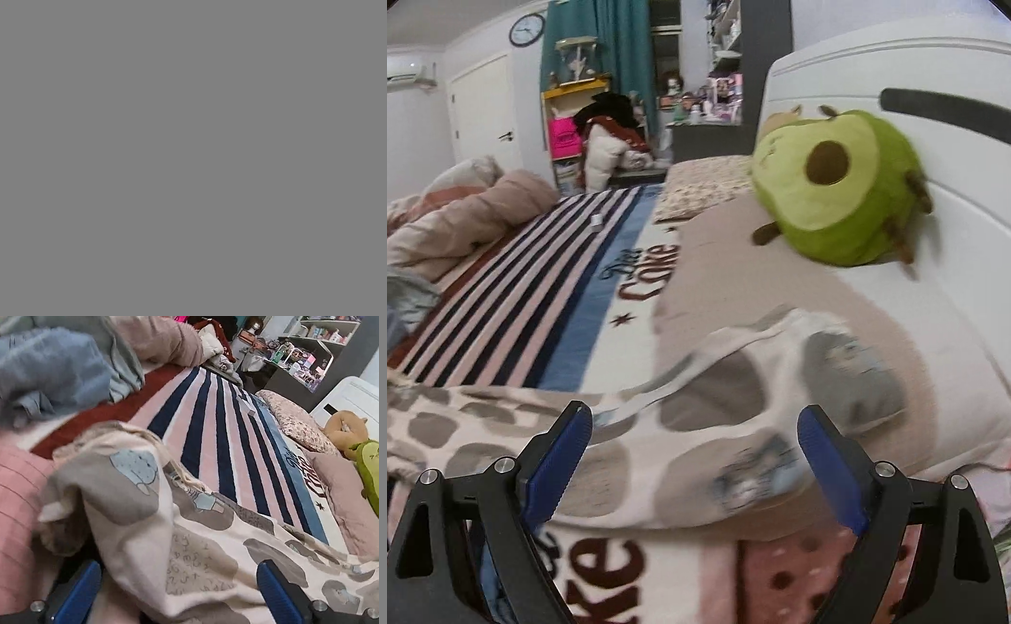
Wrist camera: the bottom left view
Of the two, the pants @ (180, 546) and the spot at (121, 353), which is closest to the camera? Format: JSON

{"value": "pants @ (180, 546)"}

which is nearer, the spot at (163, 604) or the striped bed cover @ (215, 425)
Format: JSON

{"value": "spot at (163, 604)"}

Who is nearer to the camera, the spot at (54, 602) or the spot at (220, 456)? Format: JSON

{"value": "spot at (54, 602)"}

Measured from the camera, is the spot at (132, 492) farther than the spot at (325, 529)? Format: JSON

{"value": false}

